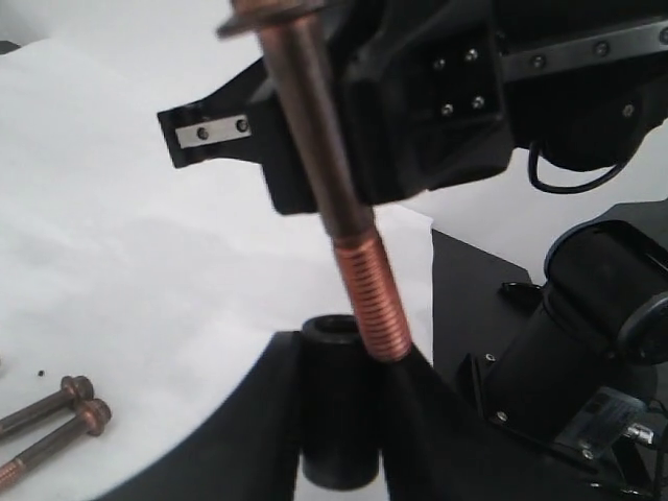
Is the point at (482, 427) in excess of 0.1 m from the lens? No
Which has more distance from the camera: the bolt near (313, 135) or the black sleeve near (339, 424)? The black sleeve
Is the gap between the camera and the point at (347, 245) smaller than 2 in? No
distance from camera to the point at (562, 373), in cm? 34.2 cm
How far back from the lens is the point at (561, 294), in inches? 13.6 in
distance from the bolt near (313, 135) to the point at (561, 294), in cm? 30.7 cm
